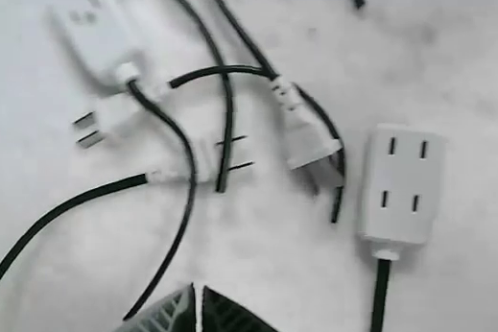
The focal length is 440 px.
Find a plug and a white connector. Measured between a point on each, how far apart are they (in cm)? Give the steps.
Plug: pixel (97, 28), depth ≈ 18.9 cm
White connector: pixel (404, 166), depth ≈ 18.2 cm
Gap in the image plane ≈ 14.3 cm
Depth gap = 18.9 − 18.2 = 0.7 cm
Straight-line distance = √(gap in the image plane² + depth gap²) = √(14.3² + 0.7²) = 14.3 cm
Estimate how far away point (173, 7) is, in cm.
18.4
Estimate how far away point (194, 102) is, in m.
0.19
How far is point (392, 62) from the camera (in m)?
0.18
